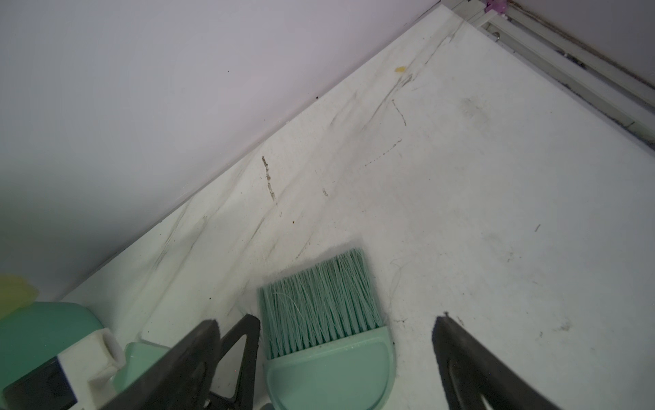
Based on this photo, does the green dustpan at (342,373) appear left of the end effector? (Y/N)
N.

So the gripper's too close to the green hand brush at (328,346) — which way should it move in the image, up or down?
up

